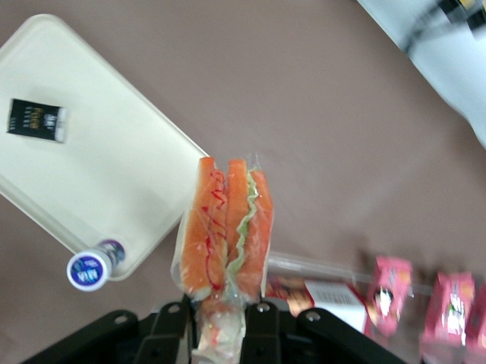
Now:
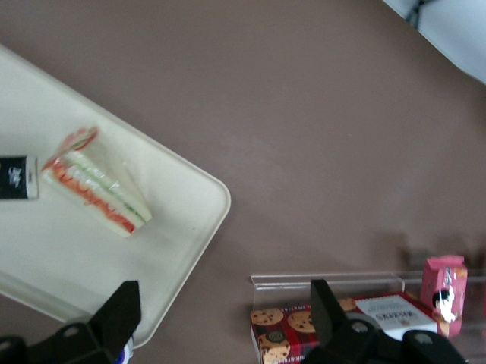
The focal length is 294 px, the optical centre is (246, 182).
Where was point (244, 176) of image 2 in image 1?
[232, 157]
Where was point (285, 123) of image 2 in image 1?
[276, 119]
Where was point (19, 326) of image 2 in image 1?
[32, 241]
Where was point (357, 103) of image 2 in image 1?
[343, 113]
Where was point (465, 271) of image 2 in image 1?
[409, 275]
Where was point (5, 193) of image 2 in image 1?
[42, 133]
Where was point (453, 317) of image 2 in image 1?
[390, 314]
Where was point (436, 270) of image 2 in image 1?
[381, 267]
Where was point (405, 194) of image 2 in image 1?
[373, 201]
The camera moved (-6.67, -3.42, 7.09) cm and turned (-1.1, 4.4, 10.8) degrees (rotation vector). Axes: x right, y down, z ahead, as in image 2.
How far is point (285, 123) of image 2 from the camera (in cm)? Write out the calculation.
In image 1: (276, 119)
Lens distortion: small
Without the rotation = (276, 119) rotated by (1.1, -4.4, -10.8) degrees = (241, 111)
Shift in x = 241 - 285 = -44 px
Pixels from centre = 241 - 246 = -5 px
Depth = (focal length * move right - pixels from centre * move ahead) / shift = (294 * (-6.67) - (-5) * 7.09) / (-44) = (-1960.98 - (-35.45)) / (-44) = -1925.53 / (-44) = 43.8 cm
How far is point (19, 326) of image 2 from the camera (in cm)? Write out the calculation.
In image 1: (32, 241)
Lens distortion: small
Without the rotation = (32, 241) rotated by (1.1, -4.4, -10.8) degrees = (12, 282)
Shift in y = 282 - 326 = -44 px
Pixels from centre = 282 - 182 = 100 px
Depth = (focal length * move down - pixels from centre * move ahead) / shift = (294 * (-3.42) - 100 * 7.09) / (-44) = (-1005.48 - 709) / (-44) = -1714.48 / (-44) = 39.0 cm
